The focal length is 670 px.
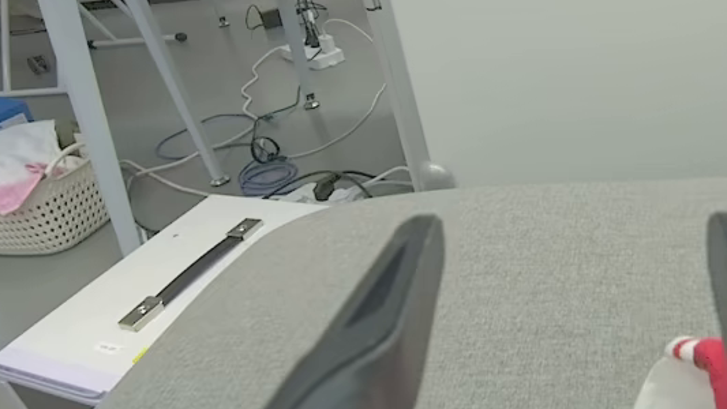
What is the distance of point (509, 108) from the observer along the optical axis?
2.231 ft

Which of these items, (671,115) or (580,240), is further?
(671,115)

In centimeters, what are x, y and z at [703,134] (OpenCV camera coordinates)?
(33.3, -7.1, 60.6)

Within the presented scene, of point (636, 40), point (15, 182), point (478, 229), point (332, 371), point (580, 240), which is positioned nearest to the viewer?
point (332, 371)

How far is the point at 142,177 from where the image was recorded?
5.195ft

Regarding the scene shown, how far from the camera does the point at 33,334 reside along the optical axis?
82.7 cm

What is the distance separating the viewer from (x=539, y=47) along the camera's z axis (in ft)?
2.060

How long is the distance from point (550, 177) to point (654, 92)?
15.2 cm

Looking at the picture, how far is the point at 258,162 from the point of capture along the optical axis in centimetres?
149.0

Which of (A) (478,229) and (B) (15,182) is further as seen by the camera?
(B) (15,182)

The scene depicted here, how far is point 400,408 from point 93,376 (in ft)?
2.352

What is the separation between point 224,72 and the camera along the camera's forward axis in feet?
6.986

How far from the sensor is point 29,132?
146.5cm

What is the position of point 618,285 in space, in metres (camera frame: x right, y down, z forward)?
(0.127, 0.042, 0.320)

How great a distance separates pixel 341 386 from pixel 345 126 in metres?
1.533

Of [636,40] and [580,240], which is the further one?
[636,40]

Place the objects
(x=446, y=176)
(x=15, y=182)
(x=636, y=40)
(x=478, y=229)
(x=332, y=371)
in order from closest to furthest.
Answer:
(x=332, y=371), (x=478, y=229), (x=636, y=40), (x=446, y=176), (x=15, y=182)

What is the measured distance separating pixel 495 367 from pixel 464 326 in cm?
3.6

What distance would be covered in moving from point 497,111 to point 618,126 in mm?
128

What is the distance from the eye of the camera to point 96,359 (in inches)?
29.76

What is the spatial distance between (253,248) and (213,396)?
16.4 centimetres

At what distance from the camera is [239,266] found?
49.1 cm

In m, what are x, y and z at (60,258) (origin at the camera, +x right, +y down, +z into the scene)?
(-0.535, 0.097, 1.385)
